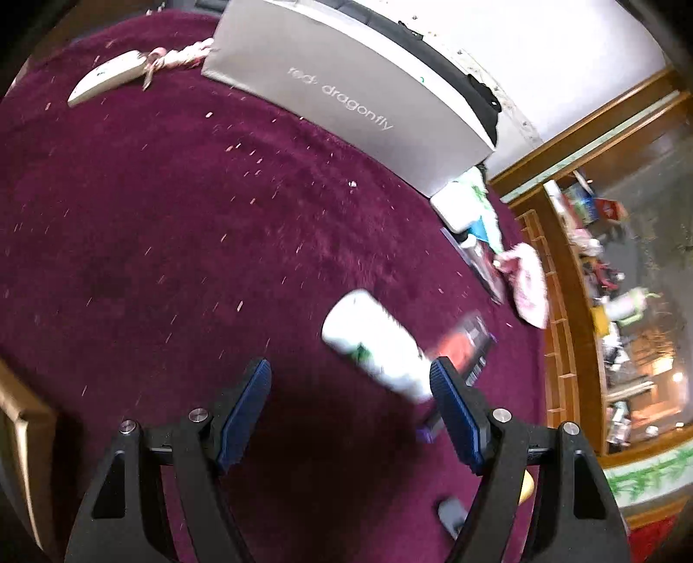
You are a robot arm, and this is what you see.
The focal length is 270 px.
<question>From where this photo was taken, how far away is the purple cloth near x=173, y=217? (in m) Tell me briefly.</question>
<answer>Somewhere near 0.122 metres.</answer>
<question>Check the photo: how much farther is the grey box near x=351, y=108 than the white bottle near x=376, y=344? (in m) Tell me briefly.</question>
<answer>About 0.060 metres.</answer>
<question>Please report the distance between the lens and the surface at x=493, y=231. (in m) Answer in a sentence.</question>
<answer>I'd say 0.332 metres.</answer>
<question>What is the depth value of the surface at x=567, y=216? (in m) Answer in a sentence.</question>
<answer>It's 0.786 metres away.</answer>
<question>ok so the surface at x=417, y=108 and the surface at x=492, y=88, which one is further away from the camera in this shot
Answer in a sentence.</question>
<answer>I'd go with the surface at x=492, y=88.</answer>
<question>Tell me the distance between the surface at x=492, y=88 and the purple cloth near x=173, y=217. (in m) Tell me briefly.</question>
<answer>~1.583 metres</answer>
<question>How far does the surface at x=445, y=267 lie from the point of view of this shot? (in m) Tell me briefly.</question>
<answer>Roughly 0.250 metres.</answer>
